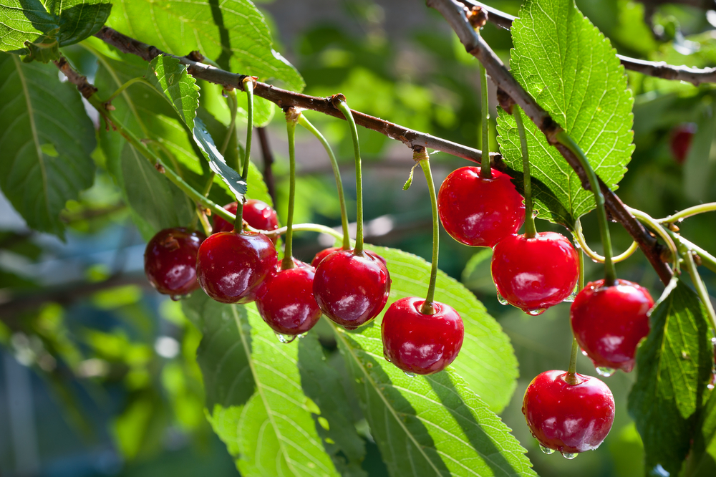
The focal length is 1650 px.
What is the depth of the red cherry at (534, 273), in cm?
39.0
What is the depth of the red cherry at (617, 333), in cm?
37.7
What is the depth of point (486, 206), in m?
0.401
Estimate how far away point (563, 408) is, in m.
0.399
